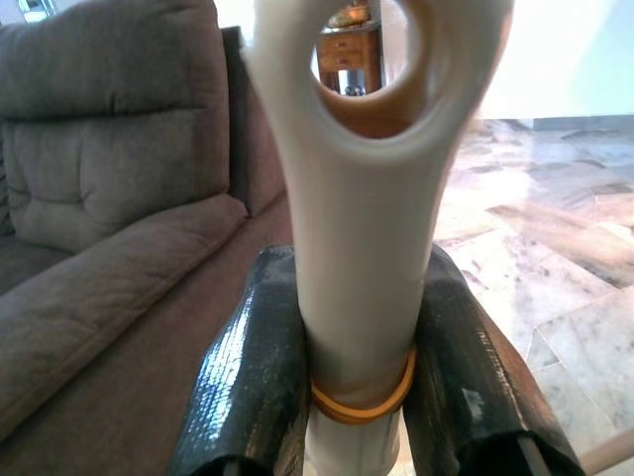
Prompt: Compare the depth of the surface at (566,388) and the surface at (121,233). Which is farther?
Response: the surface at (566,388)

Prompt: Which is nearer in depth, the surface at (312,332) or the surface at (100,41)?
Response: the surface at (312,332)

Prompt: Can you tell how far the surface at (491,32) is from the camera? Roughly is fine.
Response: roughly 0.07 metres

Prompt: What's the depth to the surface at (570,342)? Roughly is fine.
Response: roughly 1.07 metres

